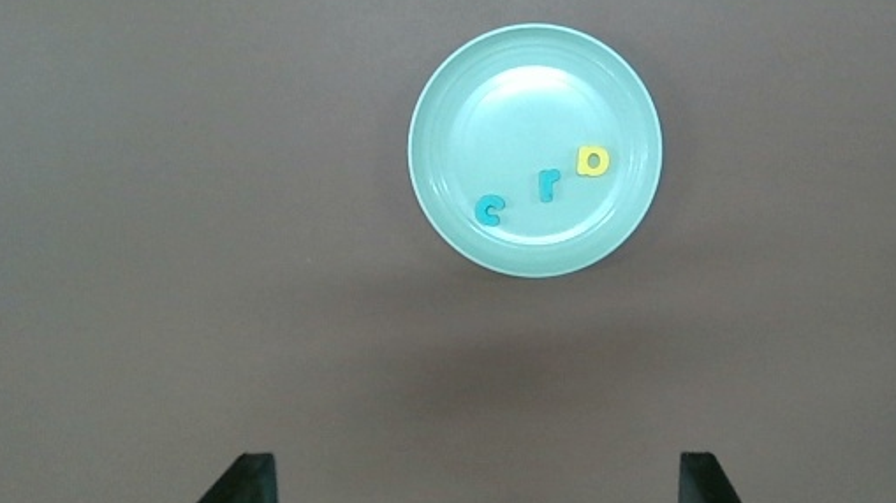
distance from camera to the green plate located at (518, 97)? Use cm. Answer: 54.4 cm
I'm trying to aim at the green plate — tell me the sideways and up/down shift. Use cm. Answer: right by 0.6 cm, up by 11.8 cm
